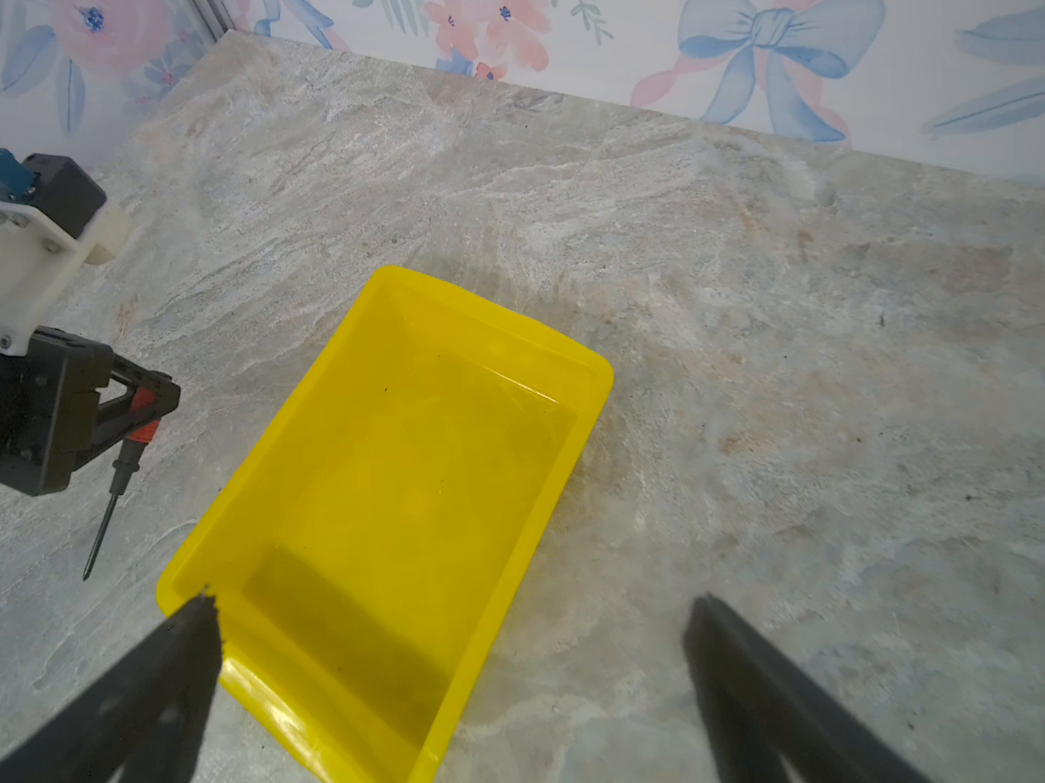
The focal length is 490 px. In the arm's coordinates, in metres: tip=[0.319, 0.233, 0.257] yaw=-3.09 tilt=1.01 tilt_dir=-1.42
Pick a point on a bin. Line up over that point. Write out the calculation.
Bin: pixel (411, 498)
Spot straight below the gripper: (514, 644)
Offset right in the picture ≈ -0.067 m
Offset up in the picture ≈ 0.085 m
Picture right, in the arm's axes = (cos(yaw), sin(yaw)) = (cos(-3.09), sin(-3.09)) = (-0.999, -0.052)
Picture up, in the arm's axes = (-sin(yaw), cos(yaw)) = (0.052, -0.999)
Move = offset right × picture right + offset up × picture up = -0.067 × (-0.999, -0.052) + 0.085 × (0.052, -0.999) = (0.071, -0.081) m
Goal = tip + move = (0.319, 0.233) + (0.071, -0.081) = (0.390, 0.152) m
Length of the move = √(0.071² + (-0.081)²) = 0.108 m
Already lined up (within 0.02 m)? 0.108 ≥ 0.02, so no
